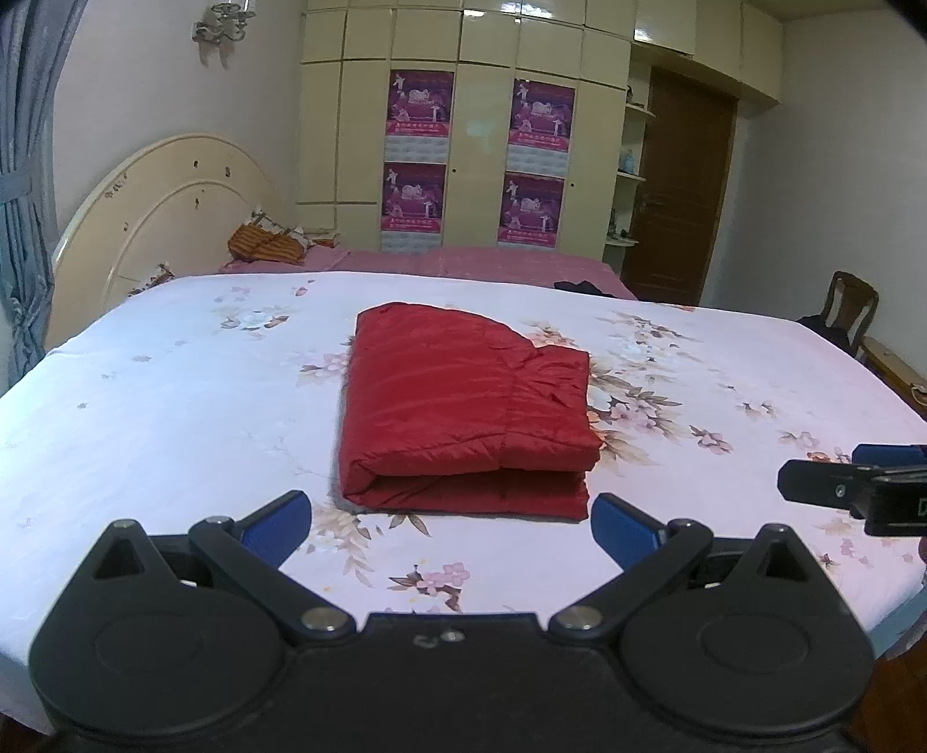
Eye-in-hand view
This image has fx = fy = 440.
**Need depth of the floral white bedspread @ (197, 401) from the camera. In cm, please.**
47.3

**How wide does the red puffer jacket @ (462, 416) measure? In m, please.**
0.229

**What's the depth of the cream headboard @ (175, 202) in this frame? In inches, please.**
49.3

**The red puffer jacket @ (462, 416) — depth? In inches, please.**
14.2

